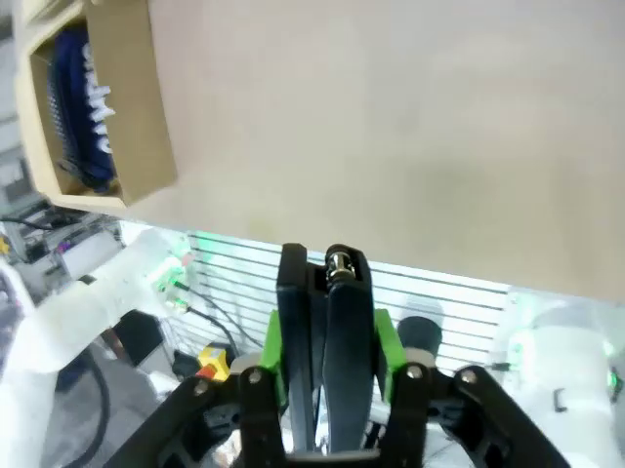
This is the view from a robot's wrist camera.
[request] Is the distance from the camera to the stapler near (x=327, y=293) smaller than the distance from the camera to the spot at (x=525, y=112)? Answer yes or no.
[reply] yes
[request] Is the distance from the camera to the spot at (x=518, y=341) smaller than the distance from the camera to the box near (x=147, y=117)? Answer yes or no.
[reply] no
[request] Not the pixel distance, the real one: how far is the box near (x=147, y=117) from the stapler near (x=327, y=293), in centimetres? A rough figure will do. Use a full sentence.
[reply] The vector from the box near (x=147, y=117) to the stapler near (x=327, y=293) has a length of 34 centimetres.
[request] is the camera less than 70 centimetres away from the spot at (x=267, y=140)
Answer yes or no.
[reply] yes
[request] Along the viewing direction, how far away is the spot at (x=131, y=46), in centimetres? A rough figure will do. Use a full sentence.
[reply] The z-distance from the camera to the spot at (x=131, y=46) is 31 centimetres.
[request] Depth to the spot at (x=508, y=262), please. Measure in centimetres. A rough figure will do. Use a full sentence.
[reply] Seen from the camera, the spot at (x=508, y=262) lies at a depth of 29 centimetres.
